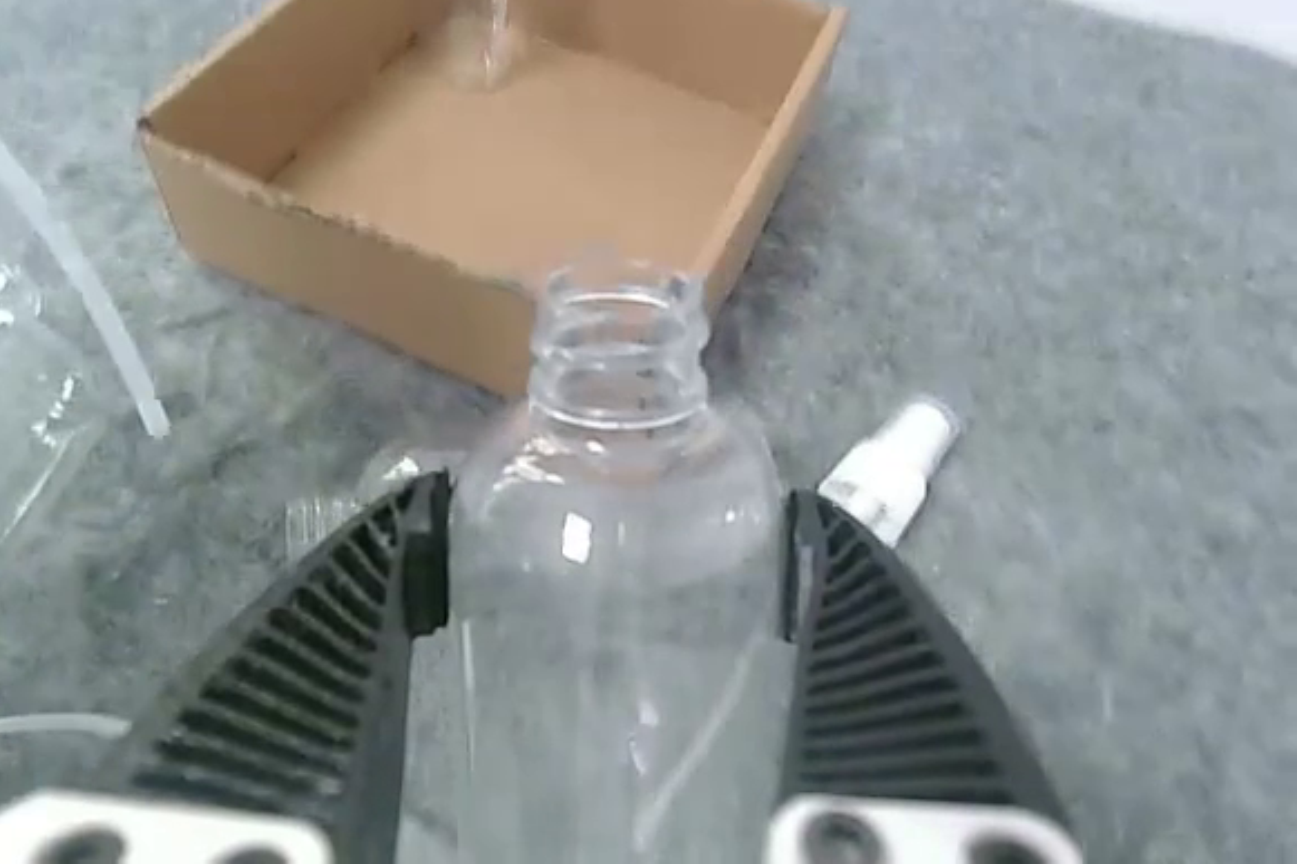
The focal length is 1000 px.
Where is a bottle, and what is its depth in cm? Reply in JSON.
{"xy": [615, 530], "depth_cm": 11.9}
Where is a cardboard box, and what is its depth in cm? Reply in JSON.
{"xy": [331, 170], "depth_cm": 34.2}
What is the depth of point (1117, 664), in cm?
25.5
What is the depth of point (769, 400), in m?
0.297
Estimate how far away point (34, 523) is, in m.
0.260
